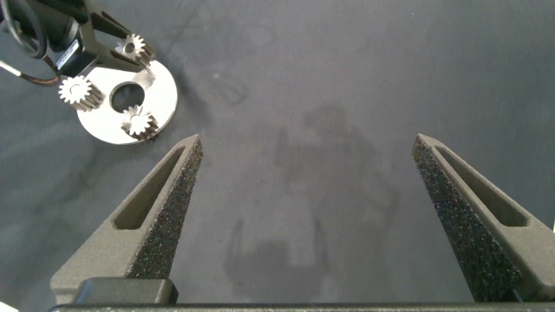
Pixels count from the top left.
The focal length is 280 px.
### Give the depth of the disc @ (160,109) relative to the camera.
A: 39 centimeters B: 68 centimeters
A

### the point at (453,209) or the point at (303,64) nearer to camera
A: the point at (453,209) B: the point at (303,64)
A

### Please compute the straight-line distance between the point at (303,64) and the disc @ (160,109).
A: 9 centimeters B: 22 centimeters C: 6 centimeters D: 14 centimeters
B

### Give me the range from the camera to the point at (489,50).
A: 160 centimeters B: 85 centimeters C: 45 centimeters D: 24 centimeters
C

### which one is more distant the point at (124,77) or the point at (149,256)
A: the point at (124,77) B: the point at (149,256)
A

